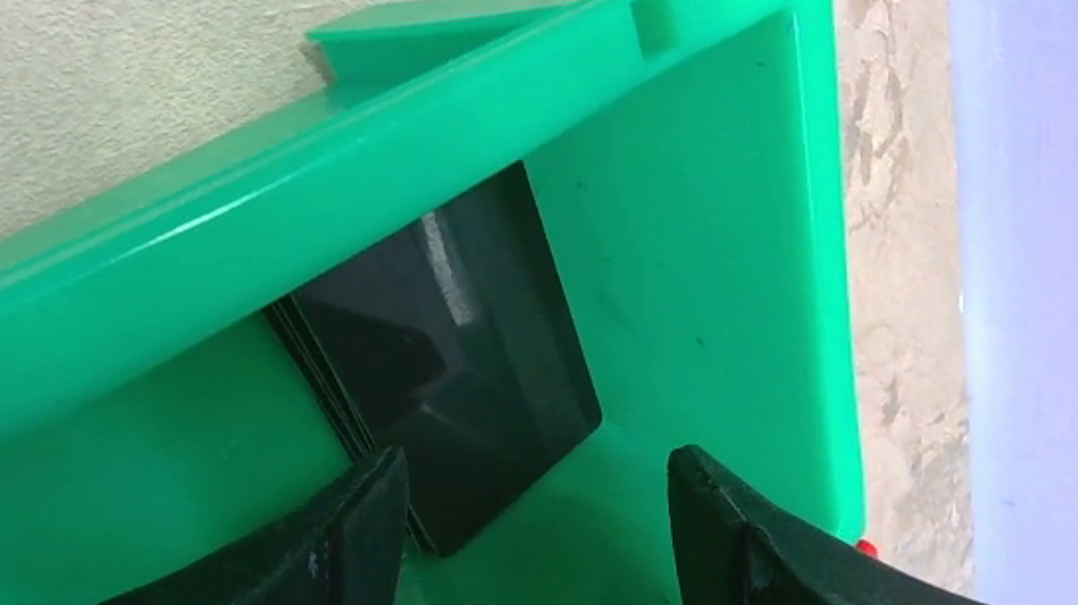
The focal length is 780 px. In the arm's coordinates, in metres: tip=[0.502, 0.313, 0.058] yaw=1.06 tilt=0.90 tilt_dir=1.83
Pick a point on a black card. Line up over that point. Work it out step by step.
Black card: pixel (461, 366)
Going straight down, the gripper lands at: (448, 417)
Offset right in the picture: about 0.004 m
Offset up in the picture: about 0.010 m
Picture right, in the arm's axes = (cos(yaw), sin(yaw)) = (cos(1.06), sin(1.06)) = (0.489, 0.872)
Picture up, in the arm's axes = (-sin(yaw), cos(yaw)) = (-0.872, 0.489)
Move = offset right * picture right + offset up * picture up = 0.004 * (0.489, 0.872) + 0.010 * (-0.872, 0.489) = (-0.007, 0.008) m
New position = tip + move = (0.502, 0.313) + (-0.007, 0.008) = (0.495, 0.321) m
Distance to move = sqrt((-0.007)^2 + 0.008^2) = 0.011 m
Lined up before moving (within 0.02 m)? 0.011 < 0.02, so yes
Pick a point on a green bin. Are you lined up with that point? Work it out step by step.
Green bin: pixel (728, 188)
Going straight down, the gripper lands at: (448, 417)
Offset right in the picture: about 0.015 m
Offset up in the picture: about 0.051 m
Picture right, in the arm's axes = (cos(yaw), sin(yaw)) = (cos(1.06), sin(1.06)) = (0.489, 0.872)
Picture up, in the arm's axes = (-sin(yaw), cos(yaw)) = (-0.872, 0.489)
Move = offset right * picture right + offset up * picture up = 0.015 * (0.489, 0.872) + 0.051 * (-0.872, 0.489) = (-0.037, 0.038) m
New position = tip + move = (0.502, 0.313) + (-0.037, 0.038) = (0.465, 0.351) m
Distance to move = sqrt((-0.037)^2 + 0.038^2) = 0.053 m
Lined up (within 0.02 m)? 0.053 >= 0.02, so no
